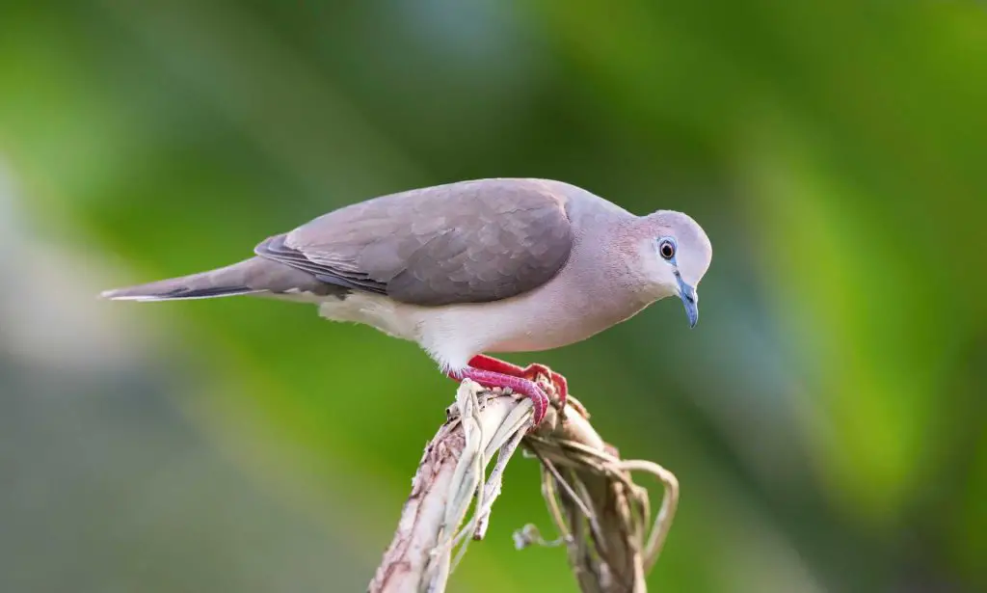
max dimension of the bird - 26 cm
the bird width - 9 cm
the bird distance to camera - 64 cm
